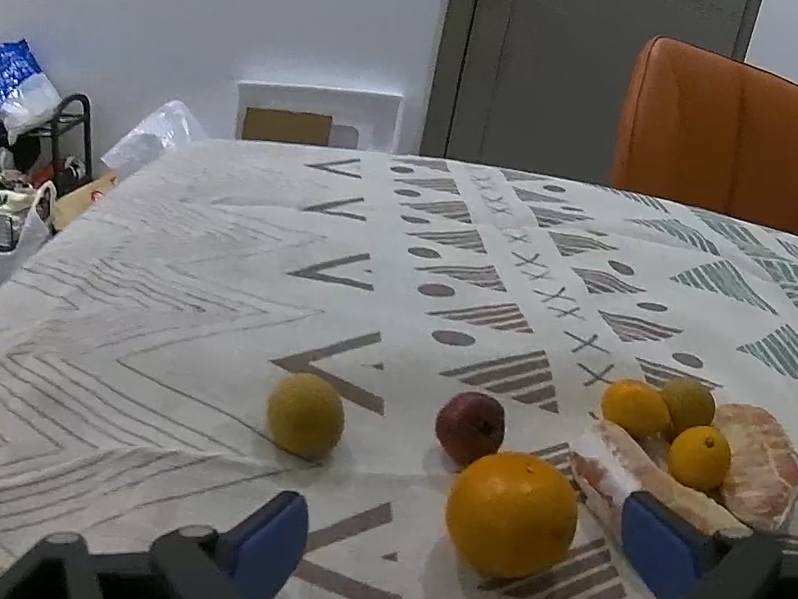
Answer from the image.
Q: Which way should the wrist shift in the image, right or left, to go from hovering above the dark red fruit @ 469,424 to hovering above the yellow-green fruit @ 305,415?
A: Left.
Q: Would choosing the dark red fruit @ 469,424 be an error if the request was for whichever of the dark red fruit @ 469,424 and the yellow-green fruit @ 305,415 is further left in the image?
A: Yes.
